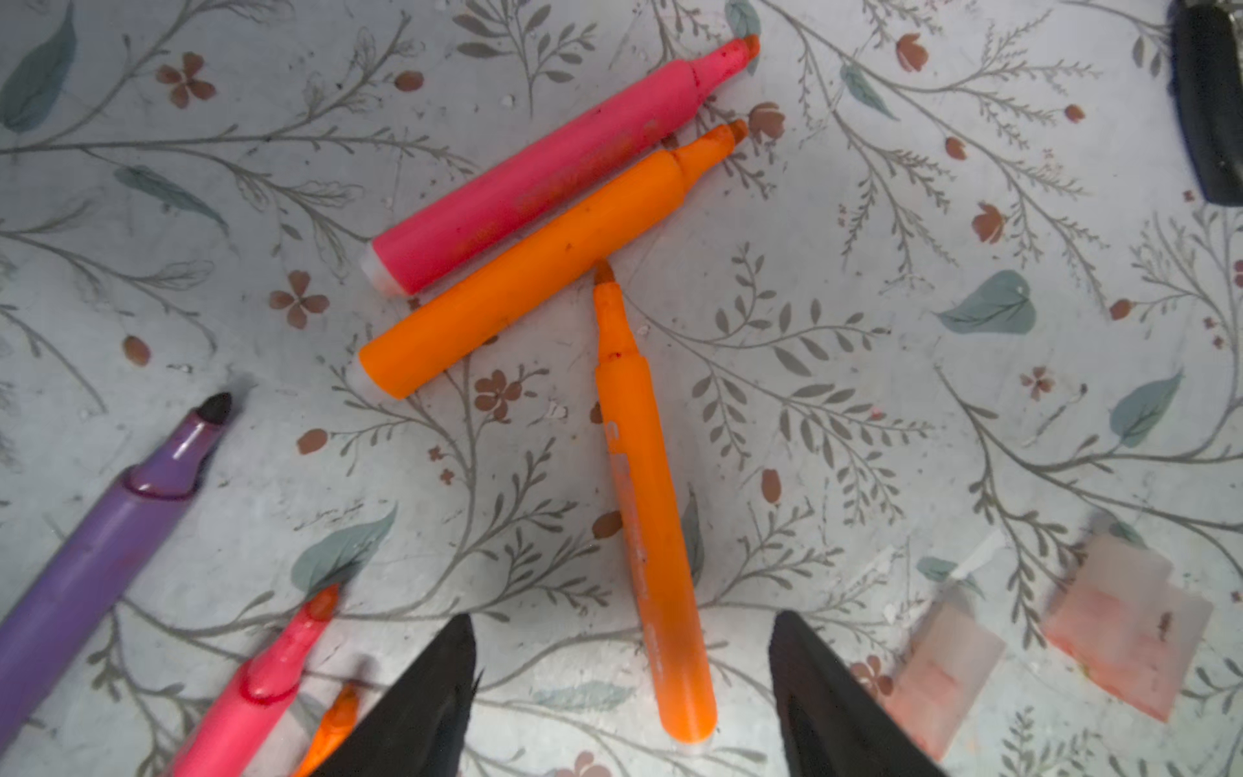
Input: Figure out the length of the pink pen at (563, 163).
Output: About 0.122 m
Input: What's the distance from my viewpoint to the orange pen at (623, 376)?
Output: About 0.112 m
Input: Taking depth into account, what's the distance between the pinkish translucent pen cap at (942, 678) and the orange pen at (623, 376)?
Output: About 0.119 m
